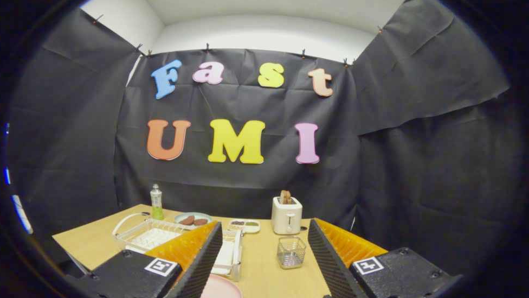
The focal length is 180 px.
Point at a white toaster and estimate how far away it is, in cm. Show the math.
Location: (286, 215)
Edges: (271, 215), (301, 216)
Size in the image = √((301 - 271)² + (216 - 215)²) = 30 px
Physical size ≈ 13.2 cm
Depth = focal length · physical size / size in the image = 180 · 13.2 / 30 = 79.2 cm
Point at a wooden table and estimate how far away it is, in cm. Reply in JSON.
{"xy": [272, 280], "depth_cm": 35.5}
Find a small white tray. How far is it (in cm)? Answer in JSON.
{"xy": [244, 226], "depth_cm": 80.0}
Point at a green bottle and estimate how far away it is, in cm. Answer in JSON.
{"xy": [156, 202], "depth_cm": 72.7}
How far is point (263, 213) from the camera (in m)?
1.05
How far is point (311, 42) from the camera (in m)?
1.21
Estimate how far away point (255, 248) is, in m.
0.58
